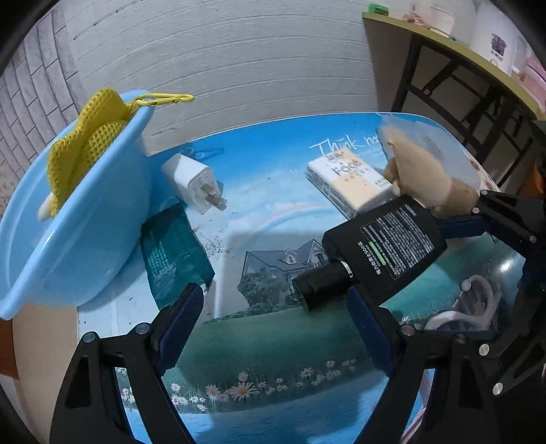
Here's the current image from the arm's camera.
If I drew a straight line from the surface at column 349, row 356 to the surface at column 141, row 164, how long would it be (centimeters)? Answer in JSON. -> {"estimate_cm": 20.0}
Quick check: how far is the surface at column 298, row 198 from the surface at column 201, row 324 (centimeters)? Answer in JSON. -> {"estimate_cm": 13.0}
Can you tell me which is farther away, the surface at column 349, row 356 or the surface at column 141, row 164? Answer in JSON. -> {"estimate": "surface at column 141, row 164"}
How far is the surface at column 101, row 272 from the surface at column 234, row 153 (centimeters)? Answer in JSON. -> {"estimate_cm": 18.1}
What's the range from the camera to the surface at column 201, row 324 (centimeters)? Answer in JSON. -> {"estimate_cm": 12.7}
